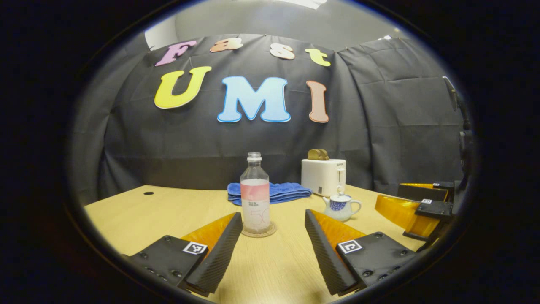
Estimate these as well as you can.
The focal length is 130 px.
The distance from the bottle @ (254,178) to the round coaster @ (272,228) is 15.2 cm.
The true width of the bottle is 5.4 cm.
